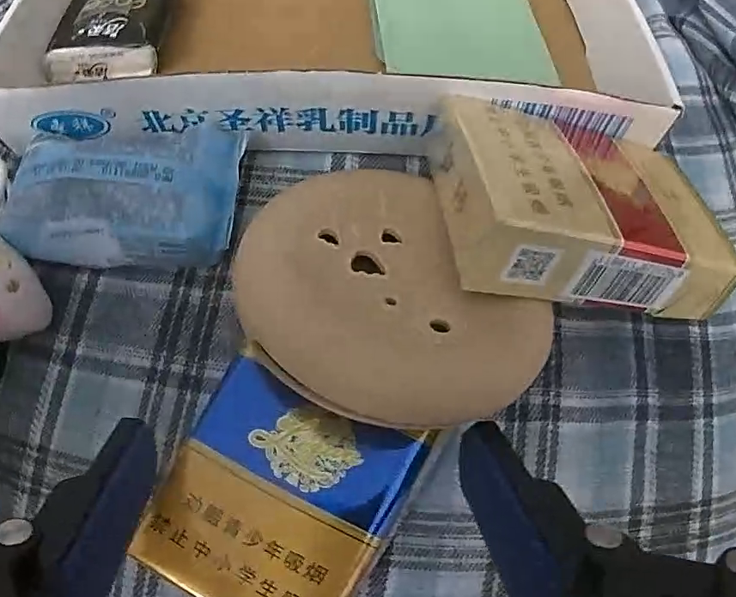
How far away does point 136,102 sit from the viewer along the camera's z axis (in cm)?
14.4

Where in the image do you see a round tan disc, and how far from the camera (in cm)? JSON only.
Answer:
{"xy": [391, 301], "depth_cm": 12.1}

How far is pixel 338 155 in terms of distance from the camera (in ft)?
0.576

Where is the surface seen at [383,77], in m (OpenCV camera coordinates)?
(0.005, -0.061, 0.137)

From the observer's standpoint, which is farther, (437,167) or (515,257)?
(437,167)

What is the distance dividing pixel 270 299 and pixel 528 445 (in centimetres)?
8.2

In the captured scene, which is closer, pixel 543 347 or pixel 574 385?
pixel 543 347

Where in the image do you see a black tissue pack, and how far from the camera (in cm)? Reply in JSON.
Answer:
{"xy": [118, 18], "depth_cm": 16.9}

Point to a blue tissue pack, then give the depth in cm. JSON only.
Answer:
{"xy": [124, 211], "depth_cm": 13.5}

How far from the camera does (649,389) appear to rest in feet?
0.483

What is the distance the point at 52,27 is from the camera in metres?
0.173

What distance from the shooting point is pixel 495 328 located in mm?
119

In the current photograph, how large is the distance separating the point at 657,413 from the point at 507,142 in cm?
9.4

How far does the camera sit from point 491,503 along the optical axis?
0.313 ft

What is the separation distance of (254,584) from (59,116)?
15.4cm

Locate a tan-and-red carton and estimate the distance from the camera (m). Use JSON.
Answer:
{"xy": [580, 215], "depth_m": 0.114}

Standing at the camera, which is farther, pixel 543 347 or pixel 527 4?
pixel 527 4

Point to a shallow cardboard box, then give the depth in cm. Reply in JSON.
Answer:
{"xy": [331, 108], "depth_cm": 15.0}

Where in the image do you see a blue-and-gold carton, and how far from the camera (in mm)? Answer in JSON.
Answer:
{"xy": [288, 515], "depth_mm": 111}

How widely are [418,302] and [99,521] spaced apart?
8.1 centimetres

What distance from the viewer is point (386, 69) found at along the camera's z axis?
18.8cm

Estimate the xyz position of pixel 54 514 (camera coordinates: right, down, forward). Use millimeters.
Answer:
(-50, 36, 70)

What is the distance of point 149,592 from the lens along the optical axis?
0.388 feet
